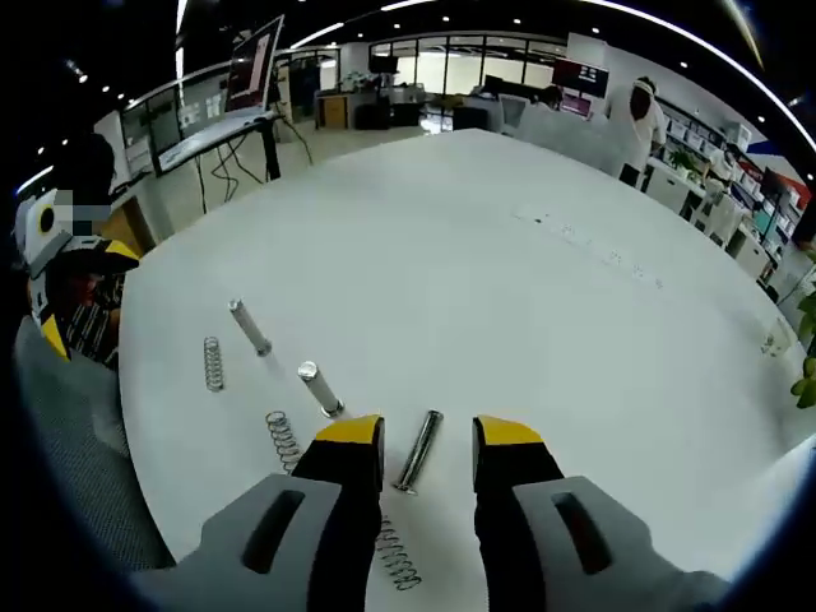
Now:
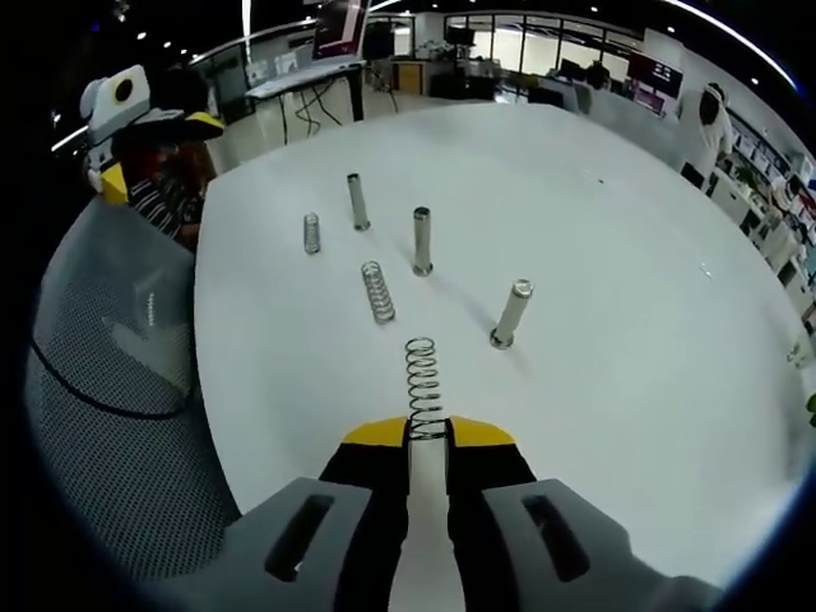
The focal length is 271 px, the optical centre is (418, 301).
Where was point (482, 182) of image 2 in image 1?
[401, 257]
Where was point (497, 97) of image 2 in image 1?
[423, 121]
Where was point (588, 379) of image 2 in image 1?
hidden
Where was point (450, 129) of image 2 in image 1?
[366, 180]
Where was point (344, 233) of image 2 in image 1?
[247, 360]
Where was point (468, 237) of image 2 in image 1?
[386, 351]
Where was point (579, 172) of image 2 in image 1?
[515, 212]
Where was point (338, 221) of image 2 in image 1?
[239, 340]
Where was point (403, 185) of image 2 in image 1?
[308, 276]
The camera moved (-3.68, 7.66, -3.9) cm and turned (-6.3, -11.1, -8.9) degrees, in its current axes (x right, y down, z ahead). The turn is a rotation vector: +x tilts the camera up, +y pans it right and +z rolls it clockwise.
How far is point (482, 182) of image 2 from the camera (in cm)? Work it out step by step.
Same point in image 1: (401, 257)
Lens distortion: too large to triangulate
Estimated depth ≈ 32.5 cm
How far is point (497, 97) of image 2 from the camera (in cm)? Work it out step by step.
Same point in image 1: (423, 121)
Lens distortion: too large to triangulate
Estimated depth ≈ 382.9 cm
